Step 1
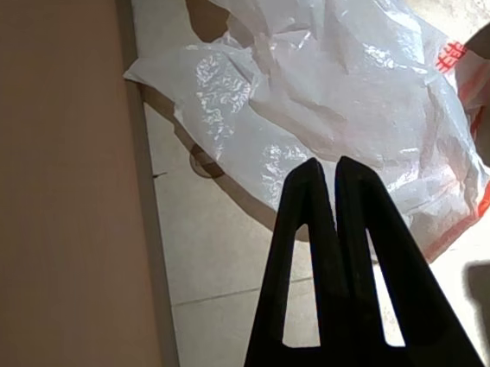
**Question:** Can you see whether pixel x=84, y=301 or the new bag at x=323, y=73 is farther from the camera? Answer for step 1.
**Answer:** The new bag at x=323, y=73.

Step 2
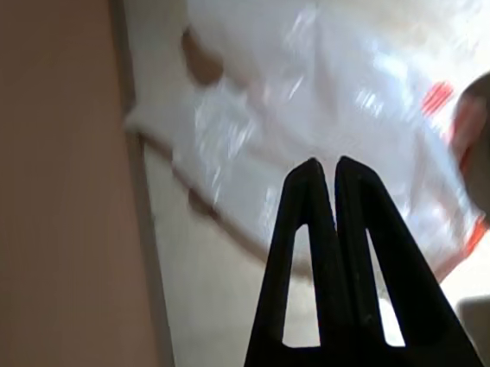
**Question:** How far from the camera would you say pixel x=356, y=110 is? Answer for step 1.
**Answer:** 574mm.

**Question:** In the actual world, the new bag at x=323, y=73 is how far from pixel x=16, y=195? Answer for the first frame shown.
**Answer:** 337mm.

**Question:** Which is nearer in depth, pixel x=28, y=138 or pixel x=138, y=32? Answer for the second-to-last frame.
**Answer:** Pixel x=28, y=138.

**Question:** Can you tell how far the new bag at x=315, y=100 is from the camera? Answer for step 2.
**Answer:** 628mm.

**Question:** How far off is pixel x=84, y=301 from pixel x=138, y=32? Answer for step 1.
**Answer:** 517mm.

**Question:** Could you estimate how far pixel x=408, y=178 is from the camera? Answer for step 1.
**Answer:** 570mm.

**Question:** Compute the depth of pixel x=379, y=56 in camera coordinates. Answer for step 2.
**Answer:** 711mm.

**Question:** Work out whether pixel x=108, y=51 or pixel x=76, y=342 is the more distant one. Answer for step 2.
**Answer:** Pixel x=108, y=51.

